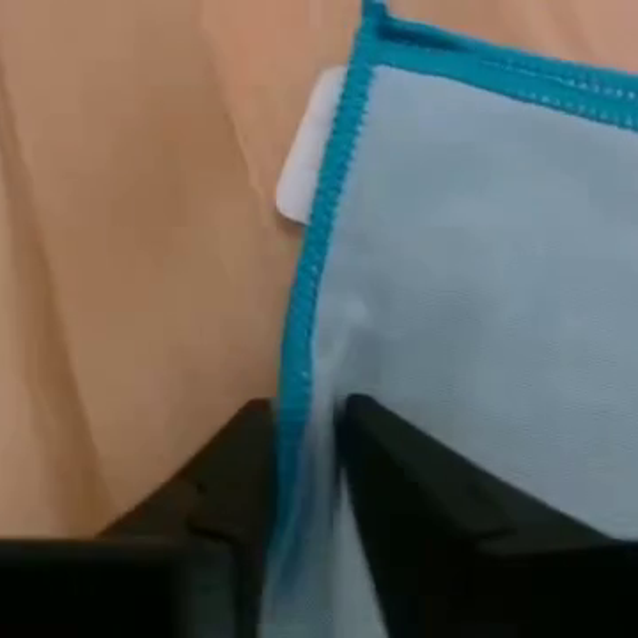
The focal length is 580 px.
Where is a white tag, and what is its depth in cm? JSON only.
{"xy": [305, 156], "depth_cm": 11.7}
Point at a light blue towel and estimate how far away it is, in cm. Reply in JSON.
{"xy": [553, 291], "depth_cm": 10.9}
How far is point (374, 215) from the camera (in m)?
0.113
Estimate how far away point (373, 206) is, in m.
0.114
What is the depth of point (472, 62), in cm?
11.7
